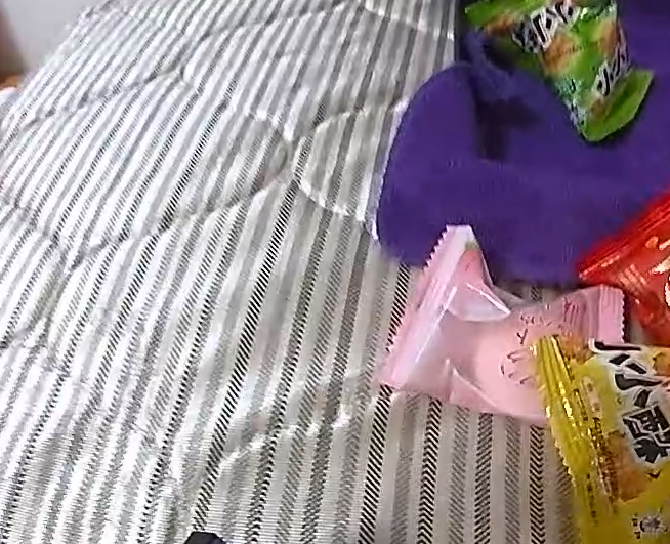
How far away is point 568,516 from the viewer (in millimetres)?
162

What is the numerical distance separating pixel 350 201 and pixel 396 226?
0.109 ft

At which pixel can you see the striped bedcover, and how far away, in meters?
(126,294), 0.221 meters

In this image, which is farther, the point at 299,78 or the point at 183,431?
the point at 299,78

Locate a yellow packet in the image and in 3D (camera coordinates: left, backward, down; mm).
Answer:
(669, 437), at (-81, -134, 39)

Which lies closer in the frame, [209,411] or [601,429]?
[601,429]

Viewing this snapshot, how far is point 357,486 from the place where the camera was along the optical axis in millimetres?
173

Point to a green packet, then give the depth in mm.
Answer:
[561,53], 244 mm

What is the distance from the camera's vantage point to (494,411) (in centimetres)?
18.2

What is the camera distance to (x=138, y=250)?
23.4cm

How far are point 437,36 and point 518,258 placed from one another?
0.548 ft

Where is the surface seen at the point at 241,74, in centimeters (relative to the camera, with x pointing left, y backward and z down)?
(4.9, -30.3, -9.9)

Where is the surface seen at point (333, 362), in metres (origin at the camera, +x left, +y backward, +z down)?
(0.001, -0.199, 0.028)

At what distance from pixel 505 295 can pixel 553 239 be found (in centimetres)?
2.5

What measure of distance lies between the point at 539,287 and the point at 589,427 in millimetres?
73

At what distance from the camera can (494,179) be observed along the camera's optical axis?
7.75 inches

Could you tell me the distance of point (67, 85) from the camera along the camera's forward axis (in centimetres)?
31.1

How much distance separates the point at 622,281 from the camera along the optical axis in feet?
0.609

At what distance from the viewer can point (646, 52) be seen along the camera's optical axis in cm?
30.5

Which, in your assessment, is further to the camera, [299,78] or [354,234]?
[299,78]
